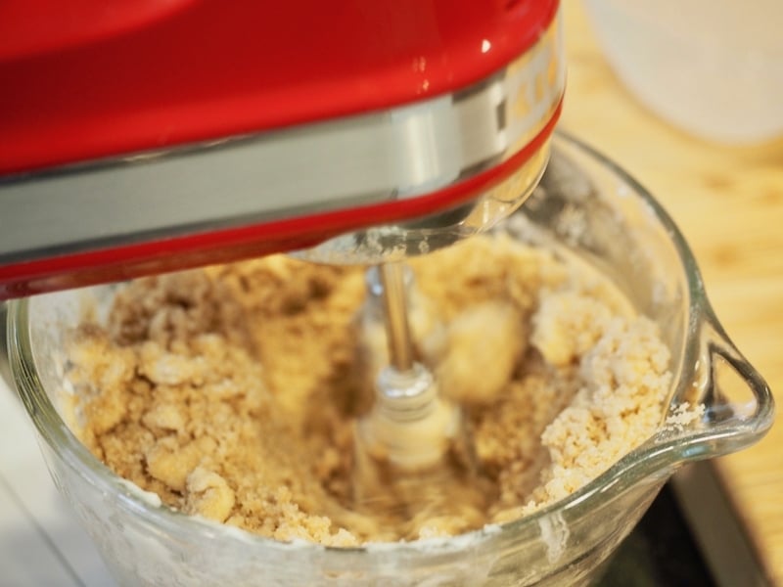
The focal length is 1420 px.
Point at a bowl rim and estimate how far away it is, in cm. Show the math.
Pixel: (571, 506)
Edge pixels: (71, 465), (770, 394)
Size in pixels = √((770 − 71)² + (465 − 394)²) = 703 px
Actual size ≈ 21.0 cm
Depth = focal length × actual size / size in pixels = 1420 × 21.0 / 703 = 42.4 cm
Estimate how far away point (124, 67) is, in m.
0.350
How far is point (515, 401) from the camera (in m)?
0.522
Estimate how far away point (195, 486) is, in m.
0.439
